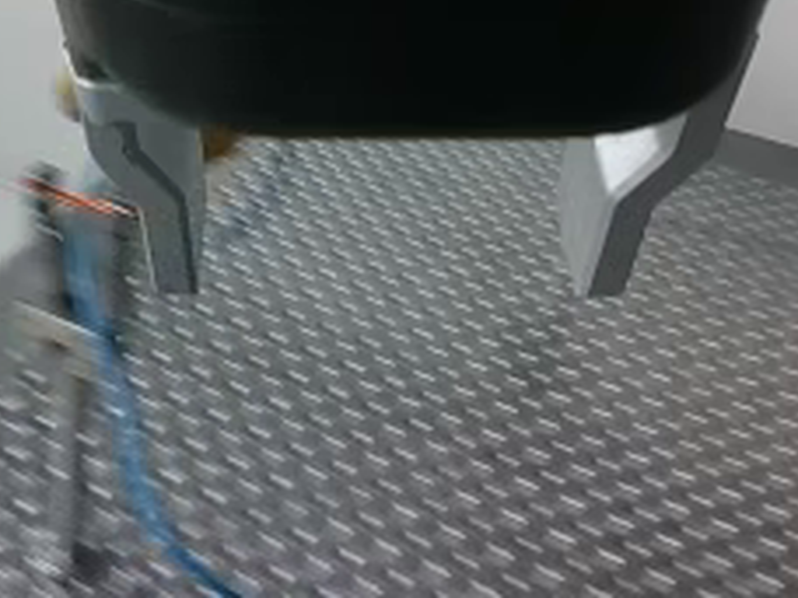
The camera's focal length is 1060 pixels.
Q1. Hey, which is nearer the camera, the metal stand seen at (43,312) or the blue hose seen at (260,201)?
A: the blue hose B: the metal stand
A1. B

